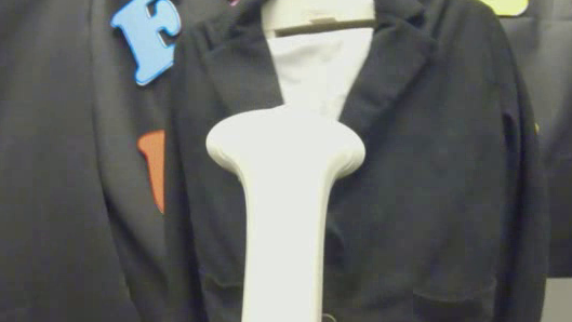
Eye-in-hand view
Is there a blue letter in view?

Yes, there is a blue letter near the top left.

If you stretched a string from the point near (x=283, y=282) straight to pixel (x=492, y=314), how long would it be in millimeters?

295

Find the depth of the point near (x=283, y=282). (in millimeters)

124

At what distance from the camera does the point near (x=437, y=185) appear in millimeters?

312

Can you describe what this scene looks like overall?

A dark jacket with a pale lining hangs against a dark background. A smooth white object with a wide, flared top stands out in front of it, and some colourful shapes, including a blue letter, are visible behind.

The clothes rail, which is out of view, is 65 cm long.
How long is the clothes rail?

65 cm

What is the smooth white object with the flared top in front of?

A dark jacket

